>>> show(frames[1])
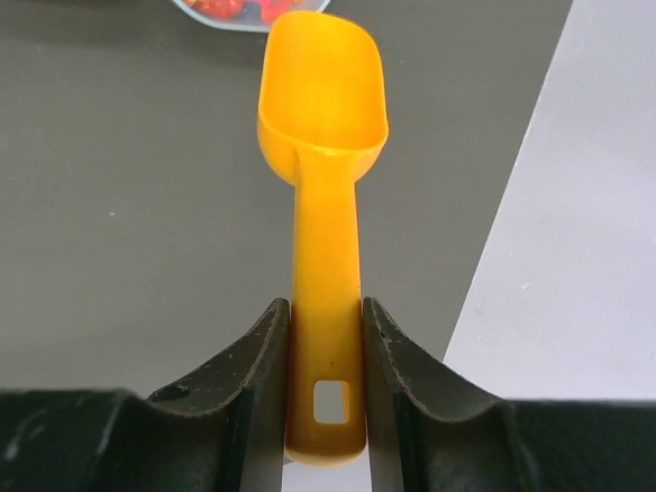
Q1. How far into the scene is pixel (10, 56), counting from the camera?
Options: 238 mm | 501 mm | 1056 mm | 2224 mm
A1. 238 mm

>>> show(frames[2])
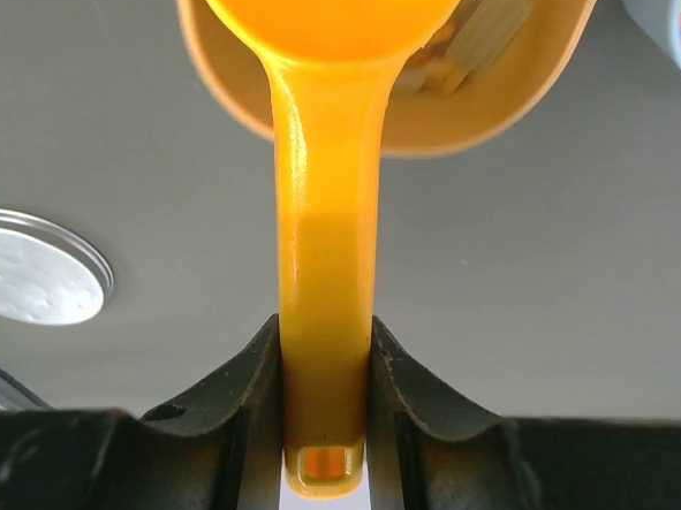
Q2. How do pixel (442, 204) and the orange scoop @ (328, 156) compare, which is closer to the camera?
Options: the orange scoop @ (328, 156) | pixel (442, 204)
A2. the orange scoop @ (328, 156)

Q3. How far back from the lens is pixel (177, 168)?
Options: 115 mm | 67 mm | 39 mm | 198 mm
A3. 198 mm

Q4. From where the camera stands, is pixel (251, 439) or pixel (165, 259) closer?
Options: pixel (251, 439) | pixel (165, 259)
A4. pixel (251, 439)

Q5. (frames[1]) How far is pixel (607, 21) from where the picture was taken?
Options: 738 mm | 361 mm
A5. 361 mm

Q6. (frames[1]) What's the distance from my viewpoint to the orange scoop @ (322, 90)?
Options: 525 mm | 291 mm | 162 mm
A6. 162 mm

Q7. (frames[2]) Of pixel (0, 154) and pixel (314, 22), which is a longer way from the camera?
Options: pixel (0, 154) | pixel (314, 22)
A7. pixel (0, 154)

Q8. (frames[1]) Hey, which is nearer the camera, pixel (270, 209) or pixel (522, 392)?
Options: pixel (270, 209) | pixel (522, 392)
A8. pixel (270, 209)

